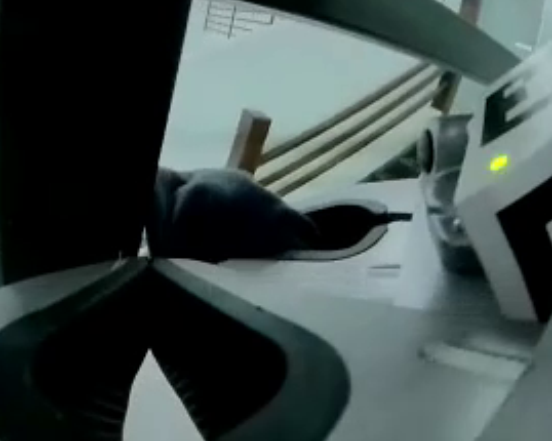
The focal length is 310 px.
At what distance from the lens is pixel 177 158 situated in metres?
1.761

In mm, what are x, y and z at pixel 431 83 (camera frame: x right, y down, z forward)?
(1392, -1036, 2578)

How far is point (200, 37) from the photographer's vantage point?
6.701 metres

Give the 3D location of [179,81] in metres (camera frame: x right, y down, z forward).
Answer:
(-0.478, -0.727, 1.486)

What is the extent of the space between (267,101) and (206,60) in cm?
48.6

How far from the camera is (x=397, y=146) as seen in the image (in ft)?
8.873

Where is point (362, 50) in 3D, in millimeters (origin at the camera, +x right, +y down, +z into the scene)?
(654, -1082, 2004)

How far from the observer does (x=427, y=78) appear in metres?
2.517

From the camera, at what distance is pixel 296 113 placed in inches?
78.90

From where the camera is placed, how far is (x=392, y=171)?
266.5 cm

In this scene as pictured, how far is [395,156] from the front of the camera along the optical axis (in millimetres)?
2713

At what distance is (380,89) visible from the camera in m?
2.276

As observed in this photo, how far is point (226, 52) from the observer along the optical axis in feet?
5.011
